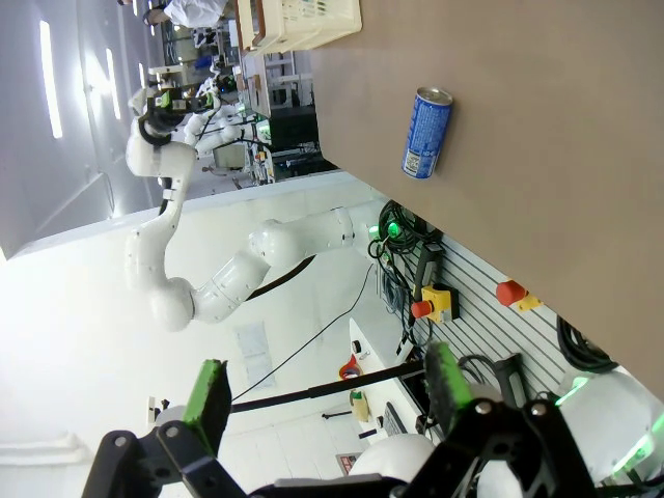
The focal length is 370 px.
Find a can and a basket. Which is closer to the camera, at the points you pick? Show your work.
Can: pixel (426, 132), depth ≈ 48.8 cm
Basket: pixel (301, 21), depth ≈ 60.6 cm
Compare the depths: 48.8 < 60.6
Answer: can
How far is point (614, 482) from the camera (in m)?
0.318
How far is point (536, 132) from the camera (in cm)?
34.6
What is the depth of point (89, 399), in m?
2.026
